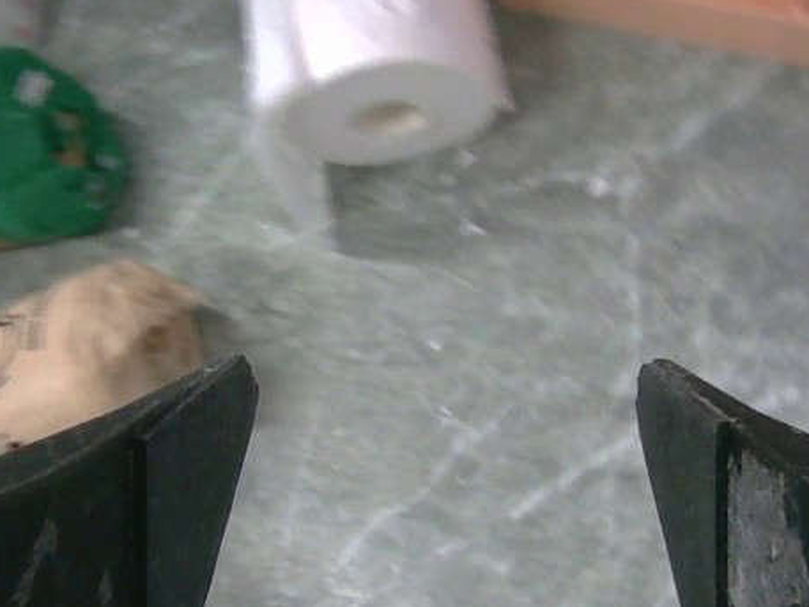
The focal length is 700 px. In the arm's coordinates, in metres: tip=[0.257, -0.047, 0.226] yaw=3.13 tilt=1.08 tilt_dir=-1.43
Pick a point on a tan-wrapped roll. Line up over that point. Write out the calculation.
Tan-wrapped roll: pixel (107, 337)
Going straight down, the gripper lands at: (581, 392)
Offset right in the image ≈ -0.215 m
Offset up in the image ≈ 0.025 m
Image right, in the arm's axes = (cos(yaw), sin(yaw)) = (cos(3.13), sin(3.13)) = (-1.000, 0.012)
Image up, in the arm's axes = (-sin(yaw), cos(yaw)) = (-0.012, -1.000)
Move = offset right × image right + offset up × image up = -0.215 × (-1.000, 0.012) + 0.025 × (-0.012, -1.000) = (0.215, -0.028) m
Target = tip + move = (0.257, -0.047) + (0.215, -0.028) = (0.472, -0.075) m
Distance to move = √(0.215² + (-0.028)²) = 0.217 m
Already lined up (within 0.02 m)? 0.217 ≥ 0.02, so no
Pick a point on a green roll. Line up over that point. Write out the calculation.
Green roll: pixel (7, 154)
Going straight down, the gripper lands at: (581, 392)
Offset right in the image ≈ -0.304 m
Offset up in the image ≈ 0.129 m
Image right, in the arm's axes = (cos(yaw), sin(yaw)) = (cos(3.13), sin(3.13)) = (-1.000, 0.012)
Image up, in the arm's axes = (-sin(yaw), cos(yaw)) = (-0.012, -1.000)
Move = offset right × image right + offset up × image up = -0.304 × (-1.000, 0.012) + 0.129 × (-0.012, -1.000) = (0.302, -0.133) m
Target = tip + move = (0.257, -0.047) + (0.302, -0.133) = (0.559, -0.180) m
Distance to move = √(0.302² + (-0.133)²) = 0.330 m
Already lined up (within 0.02 m)? 0.330 ≥ 0.02, so no
